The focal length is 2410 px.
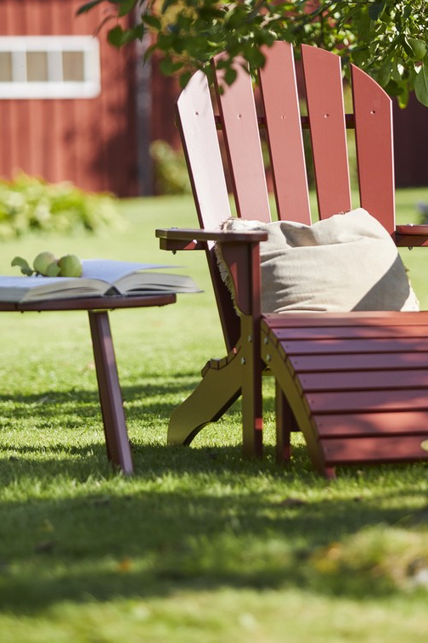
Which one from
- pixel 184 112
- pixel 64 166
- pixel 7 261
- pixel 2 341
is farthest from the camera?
pixel 64 166

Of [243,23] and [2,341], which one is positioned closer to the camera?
[243,23]

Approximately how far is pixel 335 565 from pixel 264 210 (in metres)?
4.20

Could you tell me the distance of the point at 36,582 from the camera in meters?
4.72

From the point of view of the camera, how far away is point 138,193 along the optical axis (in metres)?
30.4

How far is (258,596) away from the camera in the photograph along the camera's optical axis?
174 inches

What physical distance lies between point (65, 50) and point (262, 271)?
21596 mm

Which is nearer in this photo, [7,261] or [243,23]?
[243,23]

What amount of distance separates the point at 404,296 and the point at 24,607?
139 inches

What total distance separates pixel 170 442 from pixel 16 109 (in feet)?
70.3

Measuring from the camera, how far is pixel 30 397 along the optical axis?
9906 millimetres

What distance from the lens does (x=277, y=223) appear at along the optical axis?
8.06m

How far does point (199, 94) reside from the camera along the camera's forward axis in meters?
8.56

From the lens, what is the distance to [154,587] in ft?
15.1

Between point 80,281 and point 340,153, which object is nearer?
point 80,281

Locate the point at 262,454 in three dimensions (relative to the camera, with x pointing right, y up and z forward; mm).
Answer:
(146, -397, 7239)

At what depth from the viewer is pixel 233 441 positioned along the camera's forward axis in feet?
26.5

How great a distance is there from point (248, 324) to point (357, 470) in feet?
2.33

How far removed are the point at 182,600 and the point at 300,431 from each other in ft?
10.1

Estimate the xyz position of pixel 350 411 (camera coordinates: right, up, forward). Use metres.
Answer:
(0.36, -0.24, 6.45)

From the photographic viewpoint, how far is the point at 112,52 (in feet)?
96.7

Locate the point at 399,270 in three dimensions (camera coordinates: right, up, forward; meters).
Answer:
(0.61, 0.17, 7.90)

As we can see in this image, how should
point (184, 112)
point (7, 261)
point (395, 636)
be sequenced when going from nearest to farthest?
point (395, 636)
point (184, 112)
point (7, 261)
